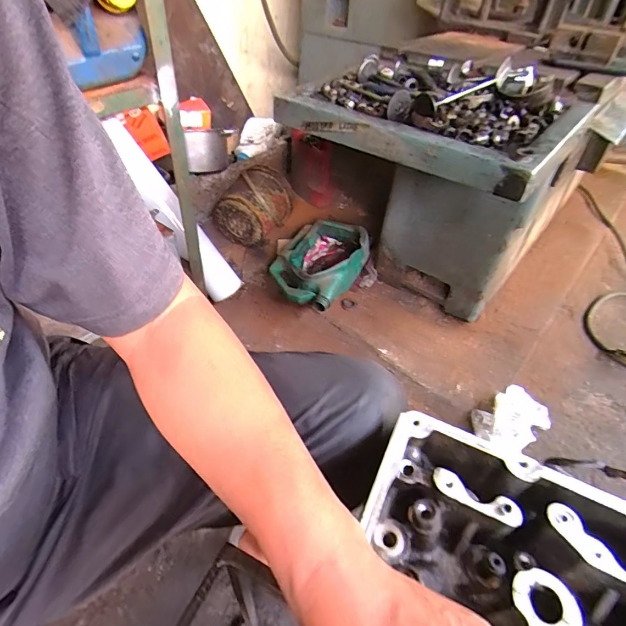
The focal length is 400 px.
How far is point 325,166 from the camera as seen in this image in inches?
54.96

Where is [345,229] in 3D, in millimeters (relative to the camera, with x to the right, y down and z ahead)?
(97, -248, 1181)

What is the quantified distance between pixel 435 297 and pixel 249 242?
1.954 ft

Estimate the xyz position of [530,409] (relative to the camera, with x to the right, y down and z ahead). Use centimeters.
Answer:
(51.8, 23.1, 94.5)

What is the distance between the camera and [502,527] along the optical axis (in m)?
0.267

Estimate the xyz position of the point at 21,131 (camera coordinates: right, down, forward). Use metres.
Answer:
(-0.142, -0.088, 0.192)

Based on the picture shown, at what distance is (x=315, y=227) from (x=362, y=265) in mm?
186

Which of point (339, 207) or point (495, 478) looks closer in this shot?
point (495, 478)

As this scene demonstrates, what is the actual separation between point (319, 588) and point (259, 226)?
109.1 cm

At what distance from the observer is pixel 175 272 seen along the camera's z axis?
282 mm

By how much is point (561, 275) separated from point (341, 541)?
1.431 meters

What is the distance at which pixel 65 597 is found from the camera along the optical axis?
0.984 feet

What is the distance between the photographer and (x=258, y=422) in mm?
244

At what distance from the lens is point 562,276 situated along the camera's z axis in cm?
134.7

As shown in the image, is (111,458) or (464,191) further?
(464,191)

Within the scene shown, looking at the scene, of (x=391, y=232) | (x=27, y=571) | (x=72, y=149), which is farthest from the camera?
(x=391, y=232)

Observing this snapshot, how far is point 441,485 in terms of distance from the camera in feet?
0.913

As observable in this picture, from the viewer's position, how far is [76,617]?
24.91 inches

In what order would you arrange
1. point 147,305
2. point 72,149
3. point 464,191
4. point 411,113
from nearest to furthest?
point 72,149, point 147,305, point 411,113, point 464,191

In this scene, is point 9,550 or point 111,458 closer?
point 9,550

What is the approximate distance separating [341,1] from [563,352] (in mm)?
1191

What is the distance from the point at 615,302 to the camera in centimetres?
130.5

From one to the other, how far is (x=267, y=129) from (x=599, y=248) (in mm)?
1322
